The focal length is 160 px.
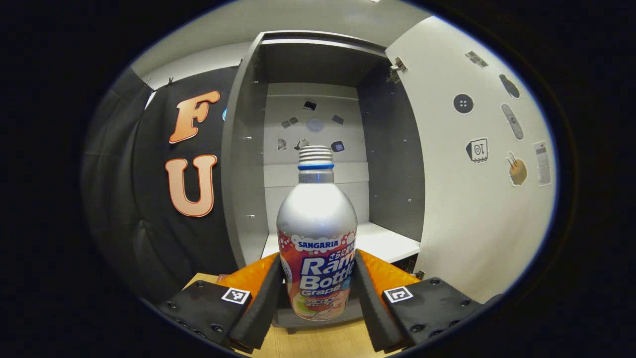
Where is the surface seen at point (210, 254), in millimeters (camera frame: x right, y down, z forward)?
(-515, 411, 560)

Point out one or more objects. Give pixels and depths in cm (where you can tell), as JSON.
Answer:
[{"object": "light wooden table", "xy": [307, 343]}, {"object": "white shelf", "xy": [382, 243], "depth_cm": 31.7}, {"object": "cabinet door", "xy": [472, 189]}, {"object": "bottle", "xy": [317, 233], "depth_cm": 9.2}]

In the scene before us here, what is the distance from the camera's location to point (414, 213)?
30.6 cm

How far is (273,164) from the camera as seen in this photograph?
0.482 m

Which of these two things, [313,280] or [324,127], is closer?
[313,280]

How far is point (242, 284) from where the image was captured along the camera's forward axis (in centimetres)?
7.7

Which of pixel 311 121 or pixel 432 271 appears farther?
pixel 311 121

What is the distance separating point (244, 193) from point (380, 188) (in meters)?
0.380

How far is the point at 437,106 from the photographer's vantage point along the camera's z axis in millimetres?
202

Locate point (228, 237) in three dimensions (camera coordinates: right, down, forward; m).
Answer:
(-0.389, 0.287, 0.574)

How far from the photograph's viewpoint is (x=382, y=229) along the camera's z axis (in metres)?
0.418

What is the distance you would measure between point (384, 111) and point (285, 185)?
39.2cm

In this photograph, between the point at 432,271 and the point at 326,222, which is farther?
the point at 432,271

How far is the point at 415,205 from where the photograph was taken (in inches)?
12.02

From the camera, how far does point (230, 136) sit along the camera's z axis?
0.191 metres

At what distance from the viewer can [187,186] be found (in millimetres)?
535

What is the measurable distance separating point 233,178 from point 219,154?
47.8cm

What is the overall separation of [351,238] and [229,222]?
0.170m
